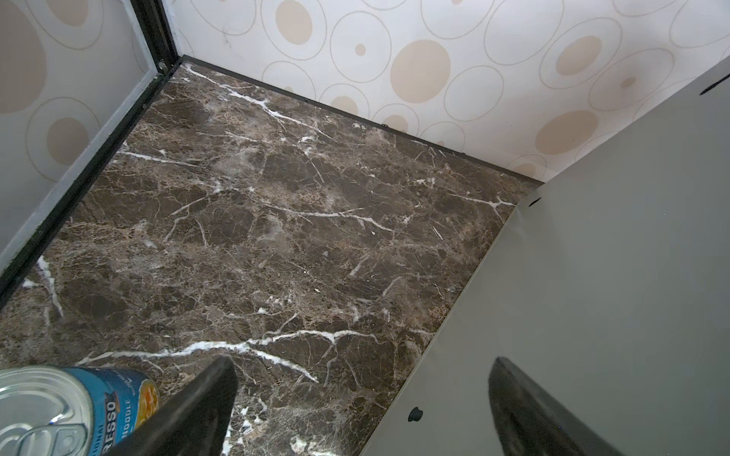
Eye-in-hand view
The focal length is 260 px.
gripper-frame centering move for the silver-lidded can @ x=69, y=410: Left 0.174 m, then down 0.072 m.
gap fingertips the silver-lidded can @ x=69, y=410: 0.191 m.
